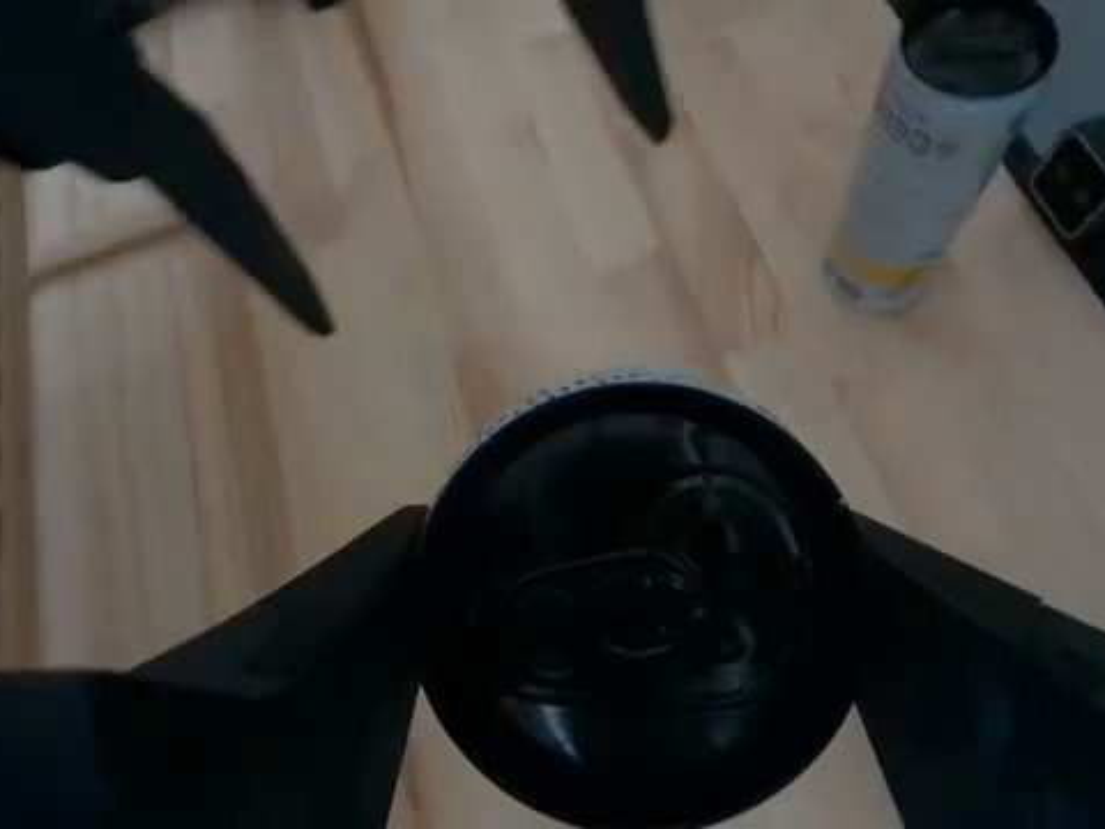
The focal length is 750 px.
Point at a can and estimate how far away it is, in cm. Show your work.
Pixel: (974, 54)
Endpoints: (871, 118), (989, 177)
Apparent size = sqrt((989 - 871)^2 + (177 - 118)^2) = 132 px
True size: about 5.2 cm
Distance from the camera = focal length * true size / apparent size = 750 * 5.2 / 132 = 29.5 cm
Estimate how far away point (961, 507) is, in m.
0.367
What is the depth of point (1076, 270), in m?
0.407
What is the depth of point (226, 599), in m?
0.394
